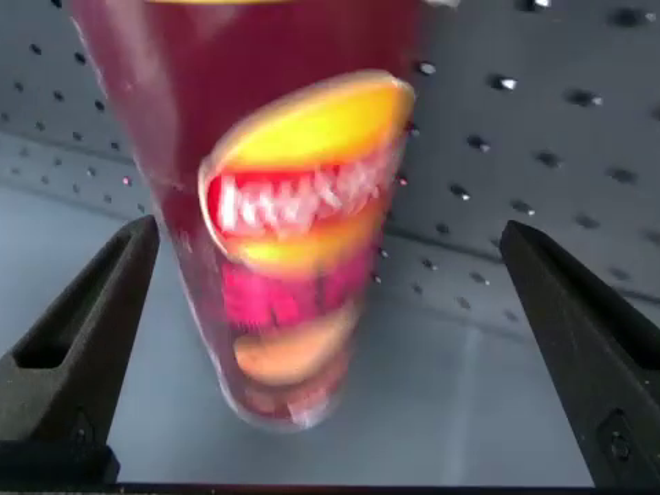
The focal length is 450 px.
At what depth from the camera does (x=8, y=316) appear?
268mm

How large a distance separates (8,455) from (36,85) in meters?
0.236

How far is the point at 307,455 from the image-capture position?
0.229 m

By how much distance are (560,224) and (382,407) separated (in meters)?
0.129

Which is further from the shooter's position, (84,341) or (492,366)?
(492,366)

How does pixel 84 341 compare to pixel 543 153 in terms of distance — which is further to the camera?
pixel 543 153

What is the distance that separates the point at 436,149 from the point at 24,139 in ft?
0.830

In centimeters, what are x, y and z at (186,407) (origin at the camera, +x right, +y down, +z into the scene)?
(-7.8, 8.7, 24.0)

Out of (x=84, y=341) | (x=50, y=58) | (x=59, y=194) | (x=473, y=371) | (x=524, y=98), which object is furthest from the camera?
(x=59, y=194)

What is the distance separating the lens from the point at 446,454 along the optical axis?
23.4 centimetres

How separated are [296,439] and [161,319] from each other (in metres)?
0.109

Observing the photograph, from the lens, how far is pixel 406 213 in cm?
23.4

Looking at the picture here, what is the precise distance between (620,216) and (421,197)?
0.082 meters

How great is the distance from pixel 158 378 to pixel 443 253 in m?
0.173

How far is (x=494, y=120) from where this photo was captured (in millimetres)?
175

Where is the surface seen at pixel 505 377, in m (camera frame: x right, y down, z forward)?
(0.099, 0.074, 0.262)

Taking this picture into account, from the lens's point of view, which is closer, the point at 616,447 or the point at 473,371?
the point at 616,447

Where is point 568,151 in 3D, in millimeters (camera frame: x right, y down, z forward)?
(90, -36, 176)

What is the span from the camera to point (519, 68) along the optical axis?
0.154 m

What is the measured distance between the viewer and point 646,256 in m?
0.204

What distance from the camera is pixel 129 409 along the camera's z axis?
0.236 meters

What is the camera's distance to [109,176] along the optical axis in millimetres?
275

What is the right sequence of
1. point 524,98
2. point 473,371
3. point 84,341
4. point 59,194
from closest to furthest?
point 84,341 < point 524,98 < point 473,371 < point 59,194
